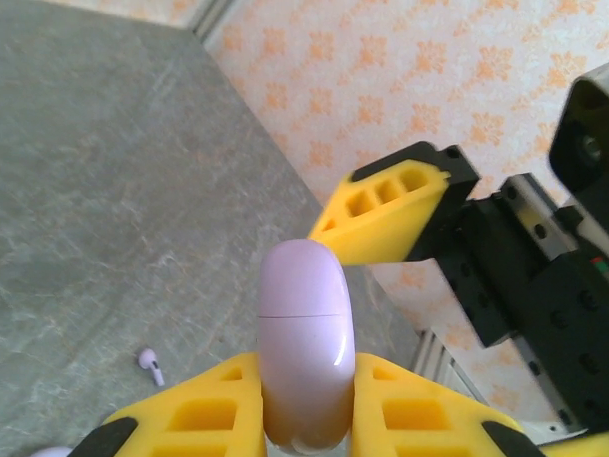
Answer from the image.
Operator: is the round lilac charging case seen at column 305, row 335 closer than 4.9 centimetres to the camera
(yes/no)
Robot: No
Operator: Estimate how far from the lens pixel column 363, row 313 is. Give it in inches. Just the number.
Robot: 24
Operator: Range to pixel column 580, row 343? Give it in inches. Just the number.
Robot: 5
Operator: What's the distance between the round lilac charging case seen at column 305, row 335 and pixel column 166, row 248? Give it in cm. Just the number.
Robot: 38
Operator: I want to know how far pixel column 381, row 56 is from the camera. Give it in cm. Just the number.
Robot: 64
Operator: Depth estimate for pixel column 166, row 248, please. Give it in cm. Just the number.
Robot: 42
